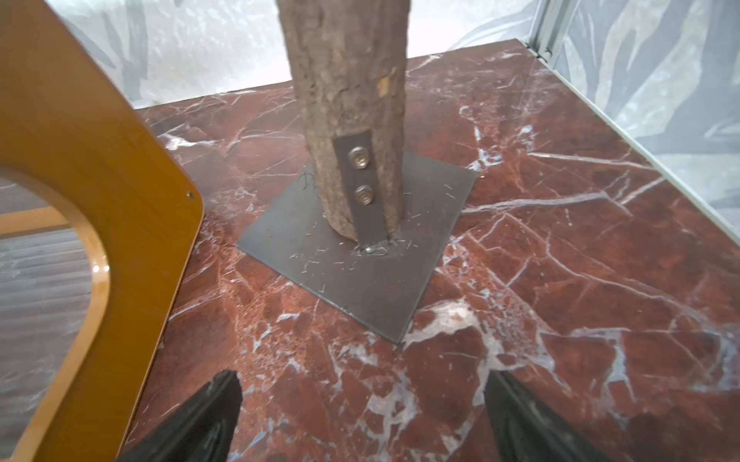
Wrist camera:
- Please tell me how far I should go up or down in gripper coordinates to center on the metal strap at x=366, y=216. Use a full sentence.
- The up/down offset of the metal strap at x=366, y=216 from the tool axis, in the end effector's frame, is 23 mm up.
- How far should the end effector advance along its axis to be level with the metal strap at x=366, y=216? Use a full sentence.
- The forward distance from the fingertips along the gripper's axis to the metal strap at x=366, y=216 is 89 mm.
